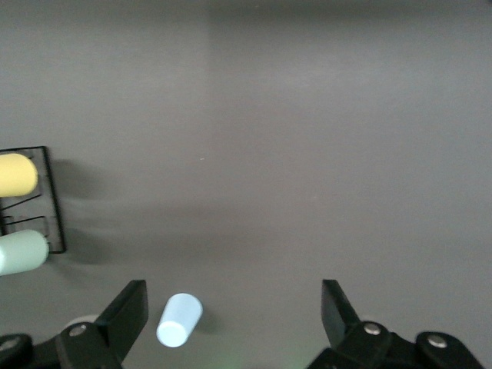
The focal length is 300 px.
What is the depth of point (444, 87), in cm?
50.7
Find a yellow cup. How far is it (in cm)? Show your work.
Pixel: (18, 174)
Endpoints: (19, 154), (19, 196)
Apparent size = 196 - 154 = 42 px
Physical size ~ 7.4 cm
Depth = focal length * physical size / apparent size = 300 * 7.4 / 42 = 52.9 cm
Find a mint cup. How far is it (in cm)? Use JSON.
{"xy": [22, 251], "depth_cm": 49.8}
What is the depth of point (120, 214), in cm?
60.3
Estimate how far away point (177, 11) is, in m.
0.51
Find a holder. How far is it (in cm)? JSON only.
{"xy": [34, 200], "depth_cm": 61.0}
